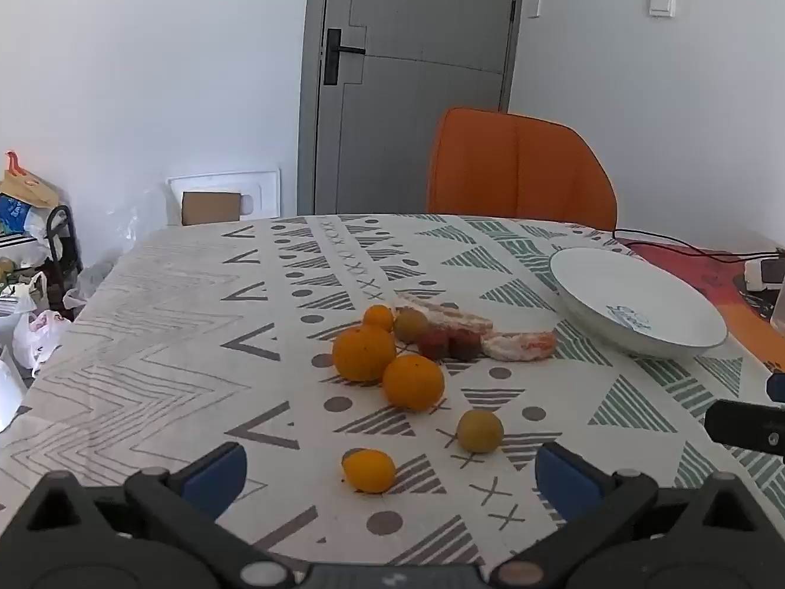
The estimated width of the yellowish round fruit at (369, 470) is three centimetres.
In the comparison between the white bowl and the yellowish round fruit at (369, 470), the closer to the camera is the yellowish round fruit.
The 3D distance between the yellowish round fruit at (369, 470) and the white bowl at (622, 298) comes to thirty-seven centimetres.
